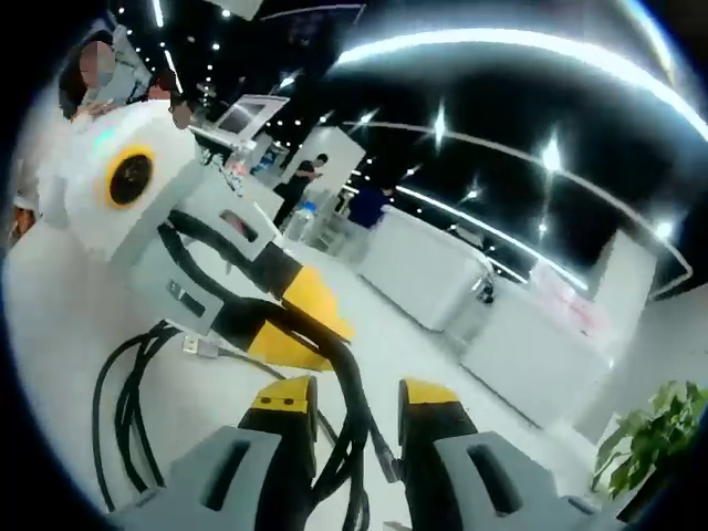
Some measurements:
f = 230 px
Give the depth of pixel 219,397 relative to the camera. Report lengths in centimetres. The distance between the lens and pixel 219,397 is 12.3 cm.
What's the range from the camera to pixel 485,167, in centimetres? Along the camera's viewing axis, pixel 485,167 is 322.3 cm out.
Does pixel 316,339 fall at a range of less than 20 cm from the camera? Yes.
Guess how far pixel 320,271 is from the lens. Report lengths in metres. Pixel 320,271 is at a depth of 0.607 m.
